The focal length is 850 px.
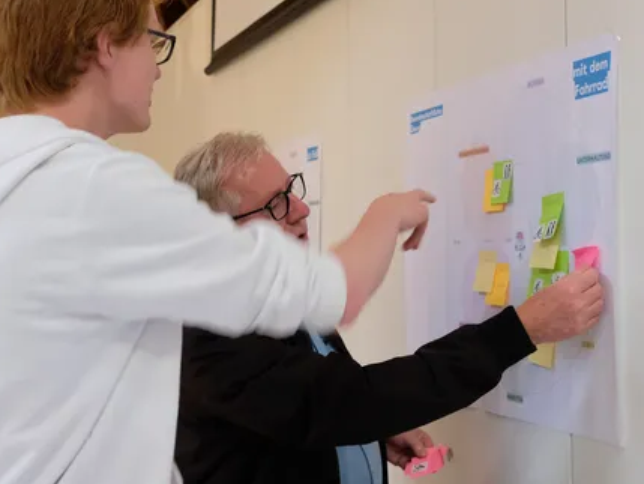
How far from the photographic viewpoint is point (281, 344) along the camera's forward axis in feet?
3.87

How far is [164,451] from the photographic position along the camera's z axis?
3.04ft

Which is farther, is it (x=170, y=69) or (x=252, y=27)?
(x=170, y=69)

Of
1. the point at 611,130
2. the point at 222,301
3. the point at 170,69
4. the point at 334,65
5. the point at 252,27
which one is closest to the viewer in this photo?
the point at 222,301

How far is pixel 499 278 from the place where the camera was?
135cm

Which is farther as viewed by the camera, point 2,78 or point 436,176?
point 436,176

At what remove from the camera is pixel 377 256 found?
0.99m

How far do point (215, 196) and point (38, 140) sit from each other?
534 millimetres

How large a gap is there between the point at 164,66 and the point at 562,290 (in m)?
2.63

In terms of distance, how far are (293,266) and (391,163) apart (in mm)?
863

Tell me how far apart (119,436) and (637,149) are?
2.41ft

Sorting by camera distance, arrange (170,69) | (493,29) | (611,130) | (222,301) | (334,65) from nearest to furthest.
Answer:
(222,301), (611,130), (493,29), (334,65), (170,69)

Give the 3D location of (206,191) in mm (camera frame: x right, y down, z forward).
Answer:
(-187, -82, 1381)

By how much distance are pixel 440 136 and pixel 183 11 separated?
219 cm

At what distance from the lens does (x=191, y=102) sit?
10.2 ft

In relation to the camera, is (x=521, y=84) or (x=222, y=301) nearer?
(x=222, y=301)

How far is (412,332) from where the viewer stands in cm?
162

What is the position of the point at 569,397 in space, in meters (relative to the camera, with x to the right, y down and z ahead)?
(0.36, 0.23, 1.22)

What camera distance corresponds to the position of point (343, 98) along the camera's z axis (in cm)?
190

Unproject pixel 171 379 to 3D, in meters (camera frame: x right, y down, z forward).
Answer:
(-0.16, 0.15, 0.93)

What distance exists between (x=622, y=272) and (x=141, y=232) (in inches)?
25.9

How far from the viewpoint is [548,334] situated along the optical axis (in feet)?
3.71

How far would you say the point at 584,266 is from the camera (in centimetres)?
116
